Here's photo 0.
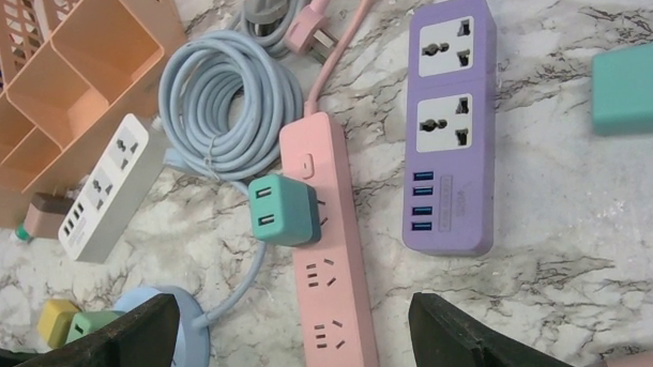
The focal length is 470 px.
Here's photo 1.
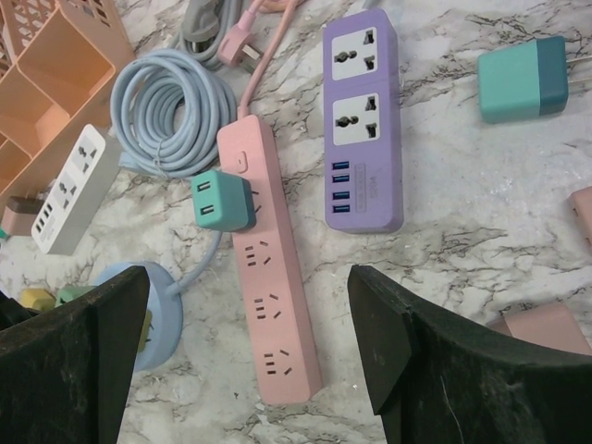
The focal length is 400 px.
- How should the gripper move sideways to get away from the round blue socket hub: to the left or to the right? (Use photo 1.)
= right
